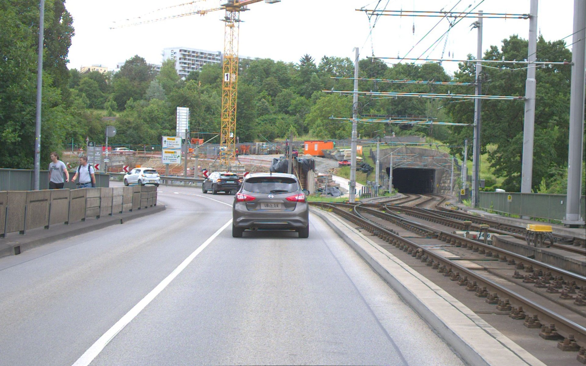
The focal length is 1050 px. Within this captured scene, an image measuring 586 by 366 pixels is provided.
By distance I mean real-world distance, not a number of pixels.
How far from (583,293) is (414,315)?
353 centimetres

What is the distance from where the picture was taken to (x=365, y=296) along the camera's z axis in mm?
12776

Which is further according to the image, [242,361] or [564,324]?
[564,324]

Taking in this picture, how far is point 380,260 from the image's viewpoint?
16946mm

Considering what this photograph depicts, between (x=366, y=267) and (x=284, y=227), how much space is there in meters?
6.53

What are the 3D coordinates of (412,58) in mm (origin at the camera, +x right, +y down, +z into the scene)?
(3636, -3604, 31346)

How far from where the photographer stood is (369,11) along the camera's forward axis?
42.8 metres

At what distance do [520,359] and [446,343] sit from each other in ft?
5.01

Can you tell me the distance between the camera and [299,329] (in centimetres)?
994

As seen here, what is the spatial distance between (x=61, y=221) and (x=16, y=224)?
3702 millimetres

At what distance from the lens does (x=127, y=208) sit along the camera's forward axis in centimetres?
3186

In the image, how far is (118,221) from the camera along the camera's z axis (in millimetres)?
28015

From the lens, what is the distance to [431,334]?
982 centimetres

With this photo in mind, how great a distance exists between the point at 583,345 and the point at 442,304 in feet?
6.84

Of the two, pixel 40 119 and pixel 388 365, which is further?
pixel 40 119

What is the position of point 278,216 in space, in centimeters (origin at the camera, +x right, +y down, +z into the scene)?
(-28, 82, 2301)

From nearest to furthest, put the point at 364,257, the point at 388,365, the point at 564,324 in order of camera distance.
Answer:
the point at 388,365
the point at 564,324
the point at 364,257

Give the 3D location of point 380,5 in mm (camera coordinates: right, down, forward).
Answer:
(3663, -7118, 42954)

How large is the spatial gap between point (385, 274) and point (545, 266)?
2989 millimetres

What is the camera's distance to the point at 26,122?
104 ft

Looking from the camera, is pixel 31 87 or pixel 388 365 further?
pixel 31 87

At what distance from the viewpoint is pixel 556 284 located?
15.0m

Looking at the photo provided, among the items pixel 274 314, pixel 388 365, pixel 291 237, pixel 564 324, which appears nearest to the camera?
pixel 388 365
